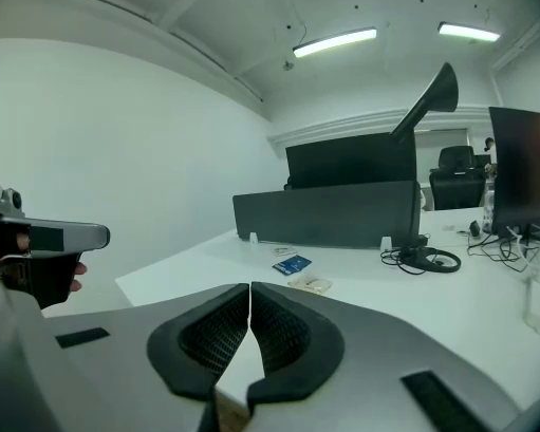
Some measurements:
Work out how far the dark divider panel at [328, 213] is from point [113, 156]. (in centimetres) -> About 151.1 centimetres
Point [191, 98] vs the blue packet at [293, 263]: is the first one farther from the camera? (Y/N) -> Y
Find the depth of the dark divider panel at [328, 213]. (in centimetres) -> About 61.4 centimetres
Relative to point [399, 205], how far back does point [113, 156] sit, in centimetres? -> About 35.4 centimetres
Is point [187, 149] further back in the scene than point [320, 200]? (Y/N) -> Y
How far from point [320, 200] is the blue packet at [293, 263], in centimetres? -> About 26.3 centimetres
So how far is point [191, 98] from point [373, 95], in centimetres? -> About 317.9 centimetres
